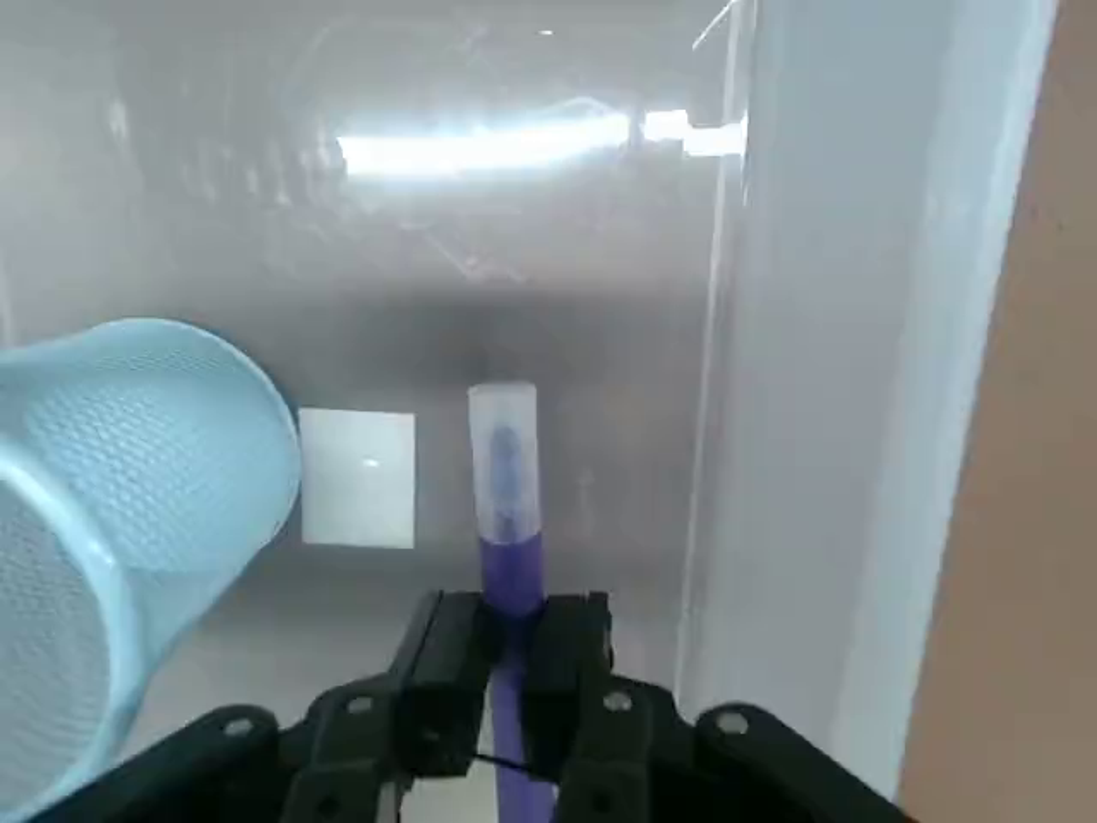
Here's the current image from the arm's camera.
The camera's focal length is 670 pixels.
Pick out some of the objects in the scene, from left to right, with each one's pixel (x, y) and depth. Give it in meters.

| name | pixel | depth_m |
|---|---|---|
| light blue mesh cup | [144, 463] | 0.132 |
| white square paper | [359, 467] | 0.208 |
| clear plastic bin | [741, 258] | 0.198 |

